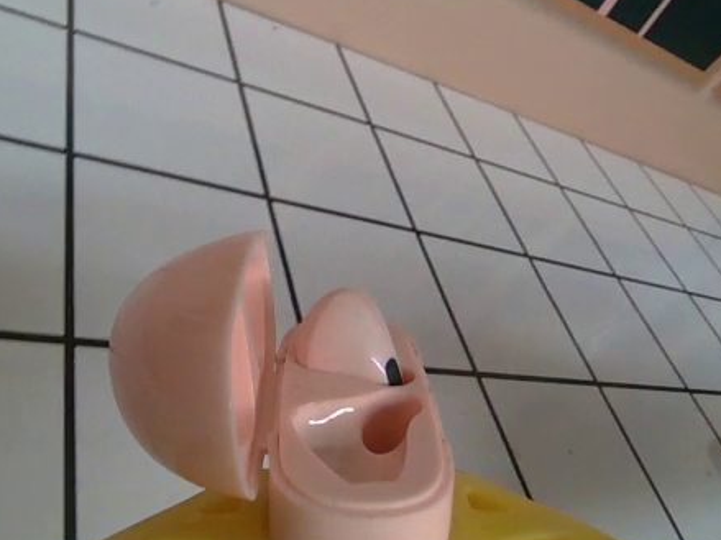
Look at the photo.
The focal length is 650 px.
Query: How much farther into the scene does the spot at pixel 311,40 lie than the spot at pixel 652,494? Use centimetres. Number only.
Result: 14.2
Query: I'd like to know the distance between the spot at pixel 311,396 and the spot at pixel 652,494. Use centimetres. Number only.
Result: 33.3
Query: Please tell me the depth of the spot at pixel 350,122 as seen from the camera. Use centimetres. Number only.
Result: 43.9
Query: How far away from the viewer does the spot at pixel 610,301 sit? Use centimetres. Number only.
Result: 47.2
Query: The spot at pixel 206,0 is how far from the camera? Use centimetres. Number only.
Result: 44.3
Query: Is it the spot at pixel 311,396 or the spot at pixel 209,155 that's closer to the camera?
Result: spot at pixel 311,396
